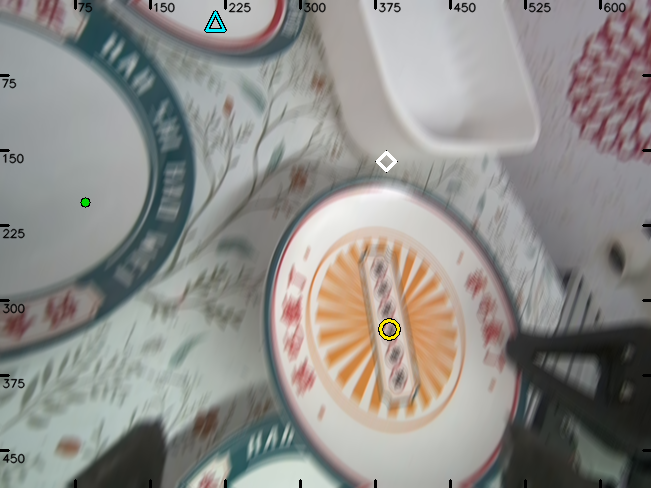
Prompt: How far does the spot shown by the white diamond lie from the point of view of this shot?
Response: 304 mm

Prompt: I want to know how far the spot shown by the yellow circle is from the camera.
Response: 229 mm

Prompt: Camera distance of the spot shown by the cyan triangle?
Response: 254 mm

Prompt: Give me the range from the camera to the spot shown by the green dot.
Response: 187 mm

